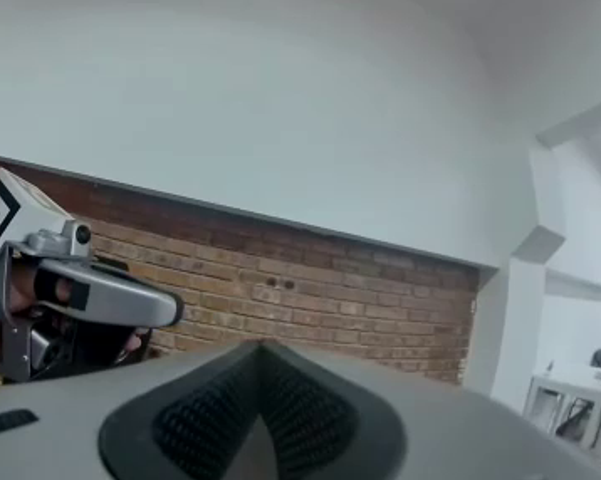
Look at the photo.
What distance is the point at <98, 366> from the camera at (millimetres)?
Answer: 173 millimetres
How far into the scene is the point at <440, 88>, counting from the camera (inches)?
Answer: 48.5 inches
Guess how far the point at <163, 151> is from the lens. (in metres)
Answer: 0.769 metres
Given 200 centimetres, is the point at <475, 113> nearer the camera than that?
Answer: yes
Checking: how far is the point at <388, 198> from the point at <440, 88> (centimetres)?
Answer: 84.1 centimetres
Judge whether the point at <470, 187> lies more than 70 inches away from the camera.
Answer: no
